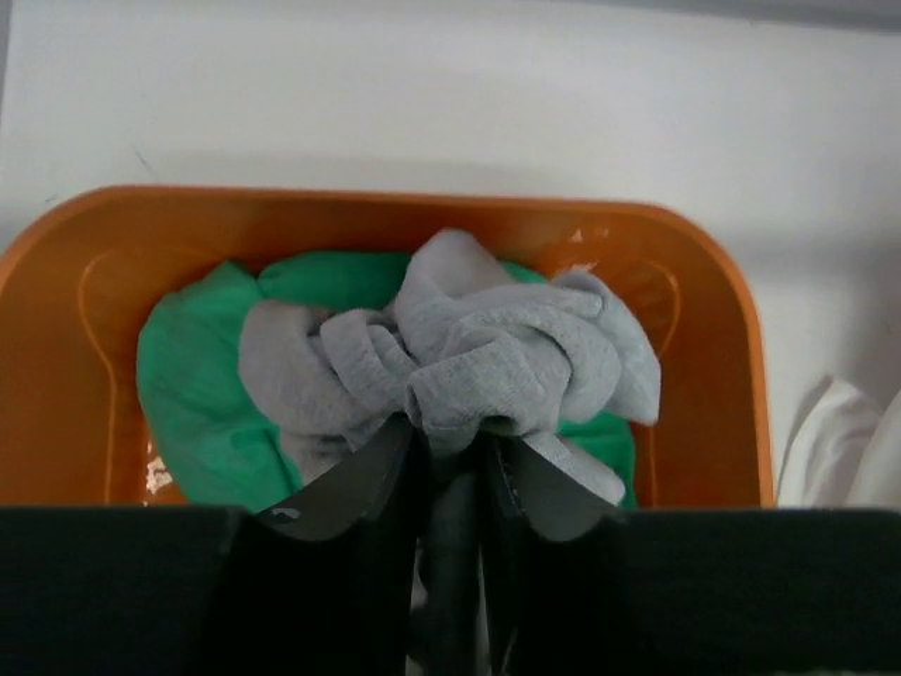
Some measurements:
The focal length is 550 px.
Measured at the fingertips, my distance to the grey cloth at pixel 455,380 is 3 cm.
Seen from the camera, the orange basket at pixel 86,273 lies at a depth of 29 cm.
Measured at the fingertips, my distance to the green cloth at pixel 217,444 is 22 cm.
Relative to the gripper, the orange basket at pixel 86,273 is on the left.
